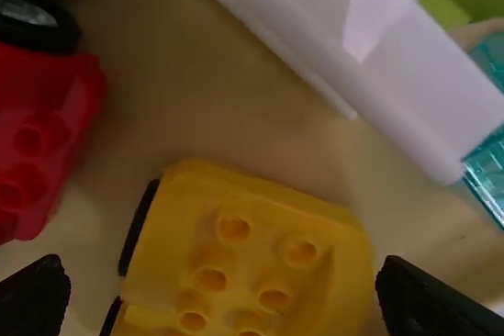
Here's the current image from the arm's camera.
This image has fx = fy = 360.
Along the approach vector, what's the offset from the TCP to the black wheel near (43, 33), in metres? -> 0.01 metres in the pointing direction.
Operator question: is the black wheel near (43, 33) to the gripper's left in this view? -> yes
